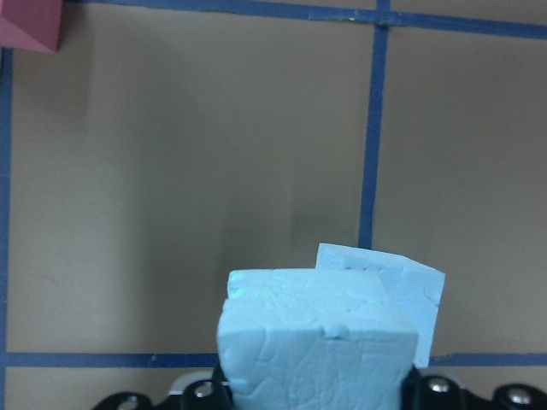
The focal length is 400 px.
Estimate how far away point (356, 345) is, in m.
0.116
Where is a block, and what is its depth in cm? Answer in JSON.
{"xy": [310, 339], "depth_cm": 11.5}
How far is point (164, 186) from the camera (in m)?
0.265
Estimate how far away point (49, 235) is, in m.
0.260
